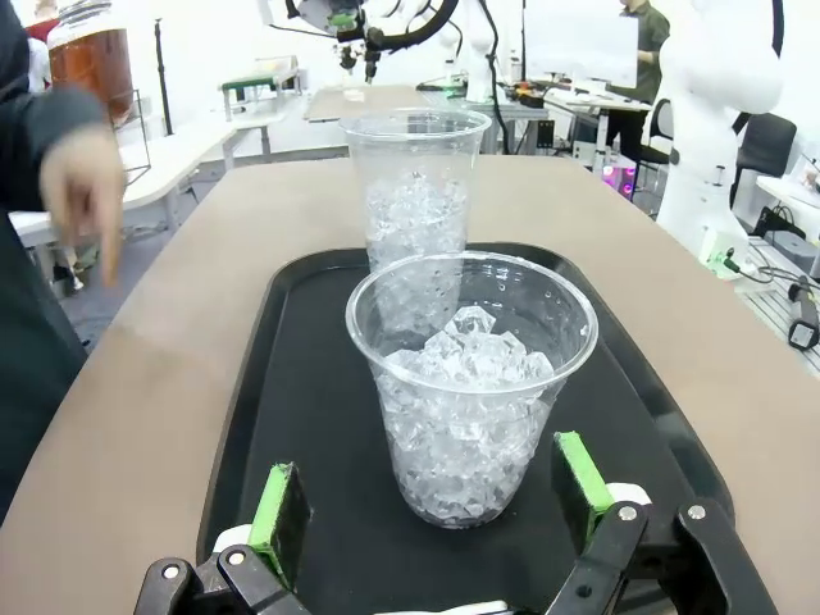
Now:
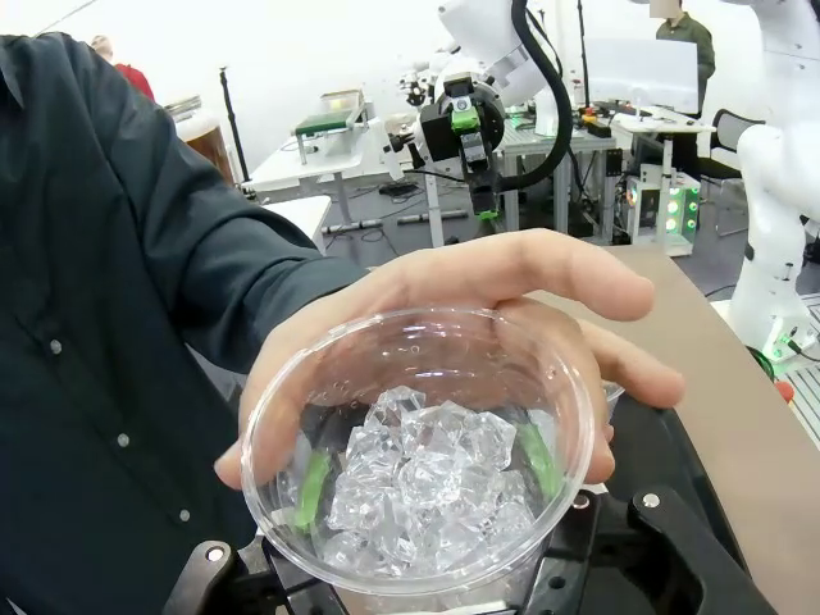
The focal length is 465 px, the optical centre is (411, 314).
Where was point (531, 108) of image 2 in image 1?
[465, 82]
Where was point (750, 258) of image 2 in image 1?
[675, 163]
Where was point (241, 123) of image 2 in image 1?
[176, 89]
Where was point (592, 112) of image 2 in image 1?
[527, 86]
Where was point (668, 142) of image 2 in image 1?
[603, 118]
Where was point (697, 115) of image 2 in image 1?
[636, 94]
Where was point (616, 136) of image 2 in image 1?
[550, 109]
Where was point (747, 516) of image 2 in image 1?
[692, 388]
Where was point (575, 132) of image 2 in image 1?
[507, 102]
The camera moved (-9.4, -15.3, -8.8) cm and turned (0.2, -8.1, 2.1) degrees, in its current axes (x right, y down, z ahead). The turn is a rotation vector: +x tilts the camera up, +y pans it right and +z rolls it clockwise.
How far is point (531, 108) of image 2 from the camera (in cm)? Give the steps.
Same point in image 1: (465, 82)
Lens distortion: too large to triangulate
Depth by eye ≈ 248.2 cm
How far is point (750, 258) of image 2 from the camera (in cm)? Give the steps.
Same point in image 1: (675, 163)
Lens distortion: too large to triangulate
Depth by eye ≈ 64.1 cm
